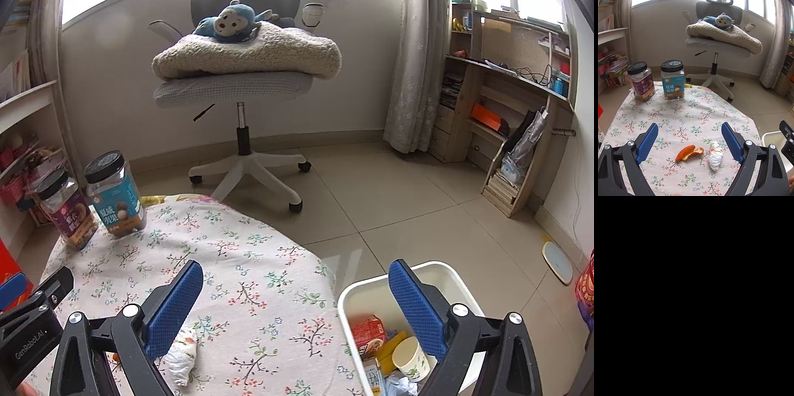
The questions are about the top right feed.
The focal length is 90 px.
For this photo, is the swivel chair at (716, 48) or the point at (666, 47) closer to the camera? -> the swivel chair at (716, 48)
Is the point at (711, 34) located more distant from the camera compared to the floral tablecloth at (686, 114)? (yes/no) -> yes
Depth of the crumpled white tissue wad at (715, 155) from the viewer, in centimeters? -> 21.5 cm
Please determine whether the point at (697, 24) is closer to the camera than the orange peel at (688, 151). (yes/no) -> no
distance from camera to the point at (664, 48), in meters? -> 1.041 m
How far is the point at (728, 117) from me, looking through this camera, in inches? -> 14.2 in
